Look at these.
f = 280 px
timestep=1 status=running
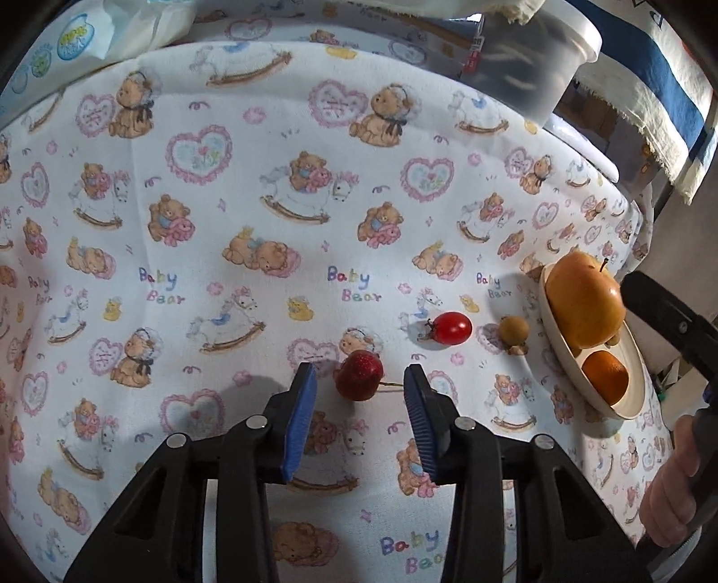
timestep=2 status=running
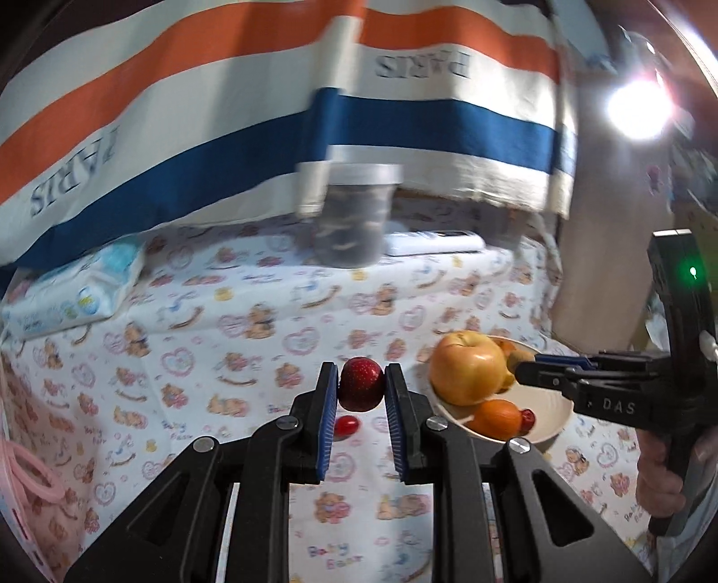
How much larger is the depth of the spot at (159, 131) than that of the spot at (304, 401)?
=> roughly 0.063 m
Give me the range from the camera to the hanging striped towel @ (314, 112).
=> roughly 0.182 m
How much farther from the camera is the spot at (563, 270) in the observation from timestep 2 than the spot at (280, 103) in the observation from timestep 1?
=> 0.290 m
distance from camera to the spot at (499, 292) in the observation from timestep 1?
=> roughly 0.229 m
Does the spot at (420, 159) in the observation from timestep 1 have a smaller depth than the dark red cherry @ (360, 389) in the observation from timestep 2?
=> no
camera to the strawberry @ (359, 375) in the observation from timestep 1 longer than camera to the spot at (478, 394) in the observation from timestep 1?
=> no
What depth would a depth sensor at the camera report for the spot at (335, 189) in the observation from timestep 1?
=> roughly 0.147 m
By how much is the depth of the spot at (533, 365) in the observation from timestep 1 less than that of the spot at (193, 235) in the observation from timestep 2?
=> 0.126 m
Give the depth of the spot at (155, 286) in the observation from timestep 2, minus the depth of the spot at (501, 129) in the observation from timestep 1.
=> 0.109 m
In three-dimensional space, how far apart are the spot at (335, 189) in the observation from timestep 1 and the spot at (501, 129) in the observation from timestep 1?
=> roughly 0.113 m
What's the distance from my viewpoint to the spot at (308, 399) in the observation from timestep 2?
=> roughly 0.094 m
